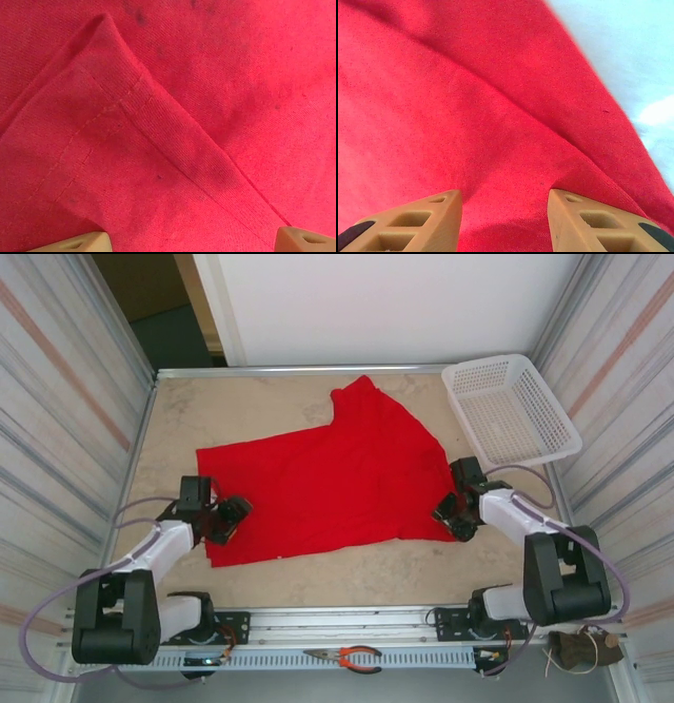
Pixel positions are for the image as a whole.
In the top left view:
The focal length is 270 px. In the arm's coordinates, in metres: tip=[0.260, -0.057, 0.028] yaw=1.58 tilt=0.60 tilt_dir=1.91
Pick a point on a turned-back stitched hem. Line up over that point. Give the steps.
Turned-back stitched hem: pixel (142, 116)
Spot straight below the gripper: (178, 230)
Error right in the image ~ -0.013 m
Error up in the image ~ 0.043 m
Image right, in the arm's axes = (cos(yaw), sin(yaw)) = (cos(1.58), sin(1.58)) = (-0.009, 1.000)
Image up, in the arm's axes = (-sin(yaw), cos(yaw)) = (-1.000, -0.009)
Move = error right * image right + error up * image up = -0.013 * (-0.009, 1.000) + 0.043 * (-1.000, -0.009) = (-0.043, -0.013) m
Target = tip + move = (0.260, -0.057) + (-0.043, -0.013) = (0.217, -0.070) m
Distance to move = sqrt((-0.043)**2 + (-0.013)**2) = 0.045 m
Lined up before the move (within 0.02 m)? 0.045 >= 0.02, so no
